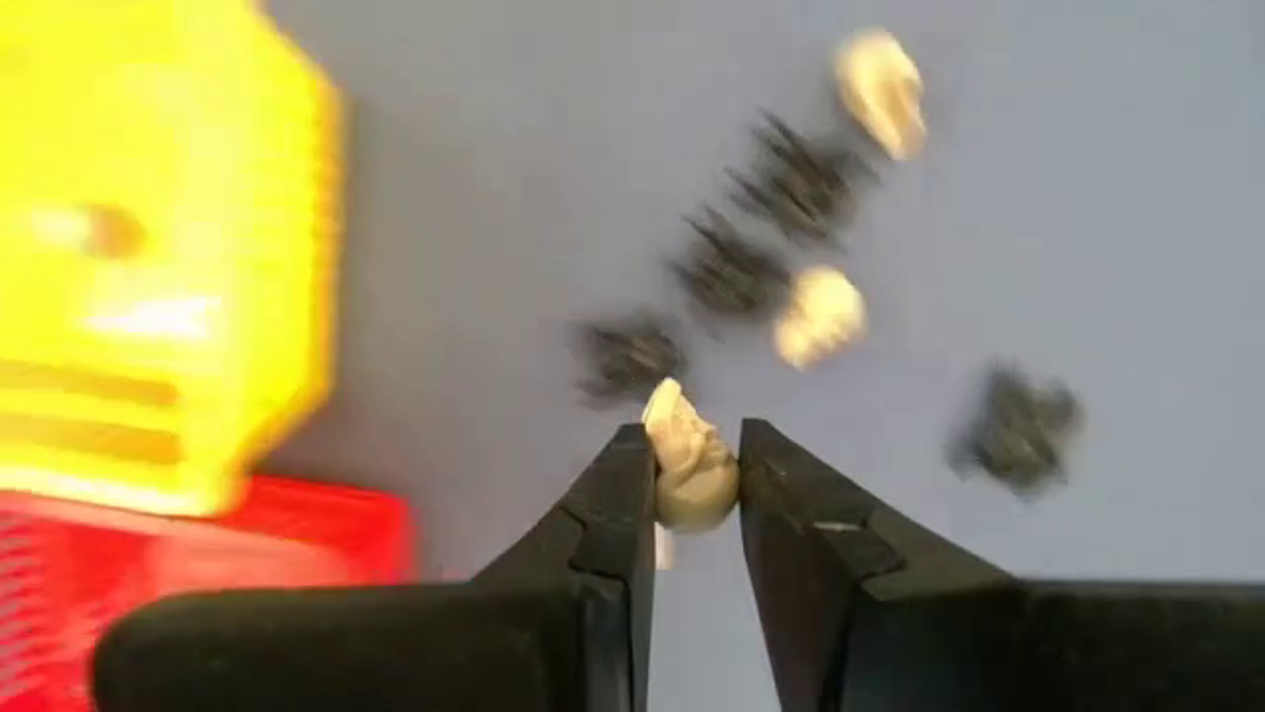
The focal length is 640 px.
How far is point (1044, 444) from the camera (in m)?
0.168
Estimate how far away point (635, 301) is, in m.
0.179
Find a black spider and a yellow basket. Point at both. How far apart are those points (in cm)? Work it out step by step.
Black spider: at (635, 355), depth ≈ 18.0 cm
Yellow basket: at (168, 117), depth ≈ 18.4 cm
Gap across the image ≈ 15.2 cm
Depth gap = 18.4 - 18.0 = 0.4 cm
Straight-line distance = sqrt(gap across the image^2 + depth gap^2) = sqrt(15.2^2 + 0.4^2) = 15.2 cm
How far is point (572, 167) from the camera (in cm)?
17.7
